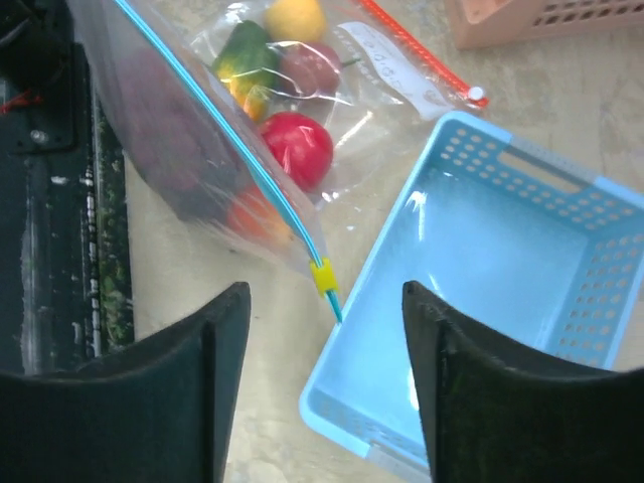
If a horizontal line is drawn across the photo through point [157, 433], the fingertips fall above it.
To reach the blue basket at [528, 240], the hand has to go right.
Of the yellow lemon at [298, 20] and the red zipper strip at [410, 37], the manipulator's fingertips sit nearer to the yellow lemon.
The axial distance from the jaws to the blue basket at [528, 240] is 181 mm.
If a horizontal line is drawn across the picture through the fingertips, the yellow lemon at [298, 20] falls above it.
